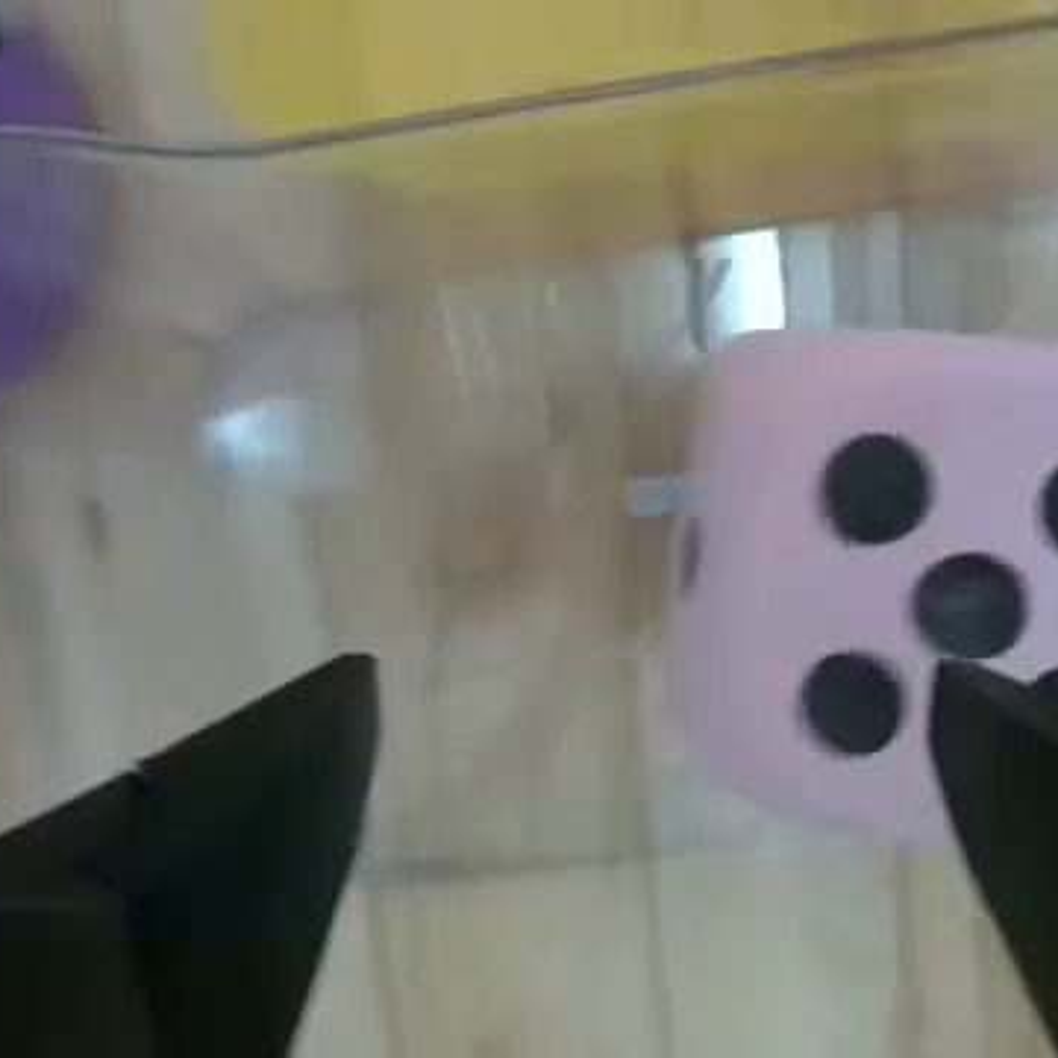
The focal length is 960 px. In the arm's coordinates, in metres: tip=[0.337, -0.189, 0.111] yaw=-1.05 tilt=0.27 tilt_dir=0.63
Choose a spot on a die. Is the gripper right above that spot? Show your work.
Die: at (956, 486)
Spot straight below the gripper: (629, 565)
Error right in the image ≈ 0.044 m
Error up in the image ≈ 0.022 m
Image right, in the arm's axes = (cos(yaw), sin(yaw)) = (cos(-1.05), sin(-1.05)) = (0.498, -0.867)
Image up, in the arm's axes = (-sin(yaw), cos(yaw)) = (0.867, 0.498)
Move = error right × image right + error up × image up = 0.044 × (0.498, -0.867) + 0.022 × (0.867, 0.498) = (0.041, -0.027) m
Goal = tip + move = (0.337, -0.189) + (0.041, -0.027) = (0.378, -0.216) m
Length of the move = √(0.041² + (-0.027)²) = 0.049 m
Lined up (within 0.02 m)? 0.049 ≥ 0.02, so no
